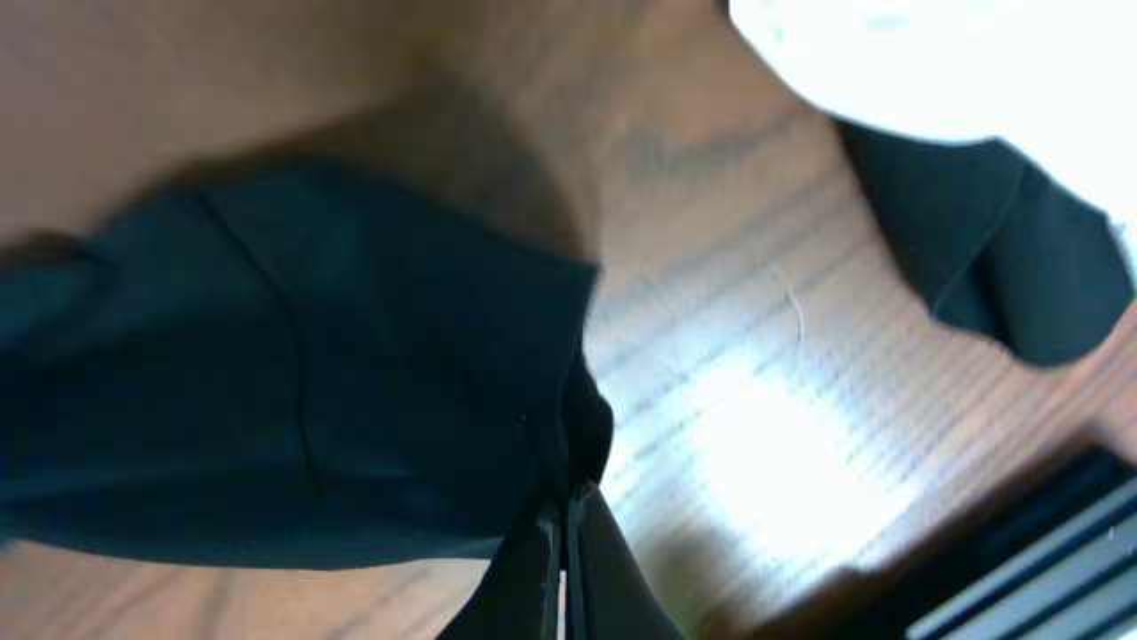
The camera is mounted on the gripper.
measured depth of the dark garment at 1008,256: 17.3 cm
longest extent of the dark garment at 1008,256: 10.4 cm
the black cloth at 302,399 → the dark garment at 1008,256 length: 23.9 cm
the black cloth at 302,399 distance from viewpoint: 21.2 cm
